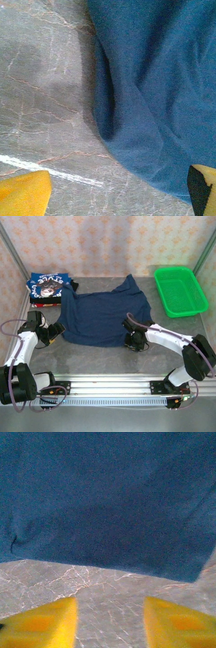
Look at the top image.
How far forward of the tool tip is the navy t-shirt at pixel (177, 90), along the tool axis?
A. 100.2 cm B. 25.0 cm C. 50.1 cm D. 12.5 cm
D. 12.5 cm
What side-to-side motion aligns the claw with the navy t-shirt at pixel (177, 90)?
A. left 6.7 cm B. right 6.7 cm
B. right 6.7 cm
